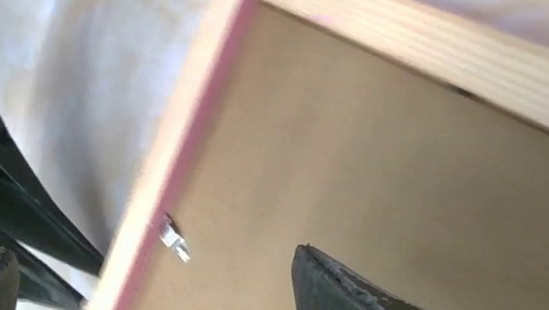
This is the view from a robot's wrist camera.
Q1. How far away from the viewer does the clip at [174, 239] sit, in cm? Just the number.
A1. 23.3

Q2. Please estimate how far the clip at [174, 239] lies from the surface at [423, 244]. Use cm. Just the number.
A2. 10.6

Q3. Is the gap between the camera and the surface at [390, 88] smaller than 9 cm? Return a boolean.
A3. False

